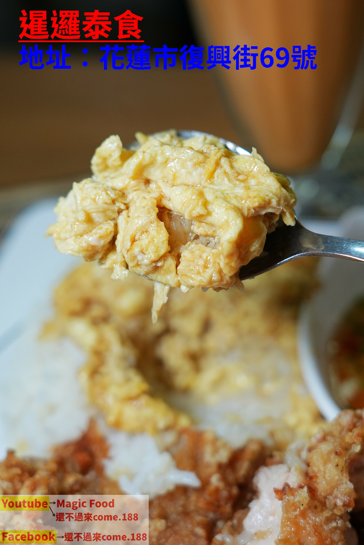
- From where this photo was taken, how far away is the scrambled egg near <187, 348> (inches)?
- 9.9 inches
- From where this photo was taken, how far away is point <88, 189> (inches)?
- 8.2 inches
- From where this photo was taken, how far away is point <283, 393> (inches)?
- 9.7 inches
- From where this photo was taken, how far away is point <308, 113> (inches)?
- 11.8 inches
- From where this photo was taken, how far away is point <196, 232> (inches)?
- 8.0 inches
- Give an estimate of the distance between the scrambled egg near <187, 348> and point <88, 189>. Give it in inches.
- 3.1 inches
